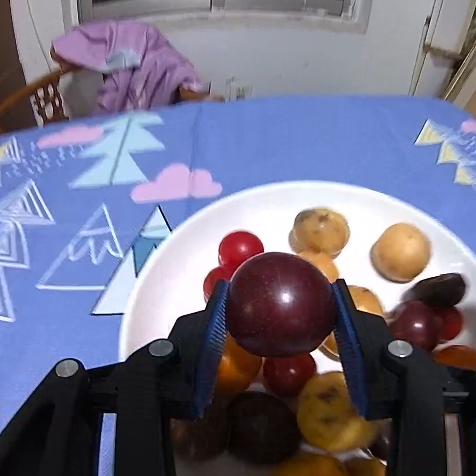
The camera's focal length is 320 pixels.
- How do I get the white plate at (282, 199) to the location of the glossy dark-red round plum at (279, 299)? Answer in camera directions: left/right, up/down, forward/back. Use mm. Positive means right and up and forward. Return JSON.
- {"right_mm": -3, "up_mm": -36, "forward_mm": -153}
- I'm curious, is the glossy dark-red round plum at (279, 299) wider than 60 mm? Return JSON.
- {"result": false}
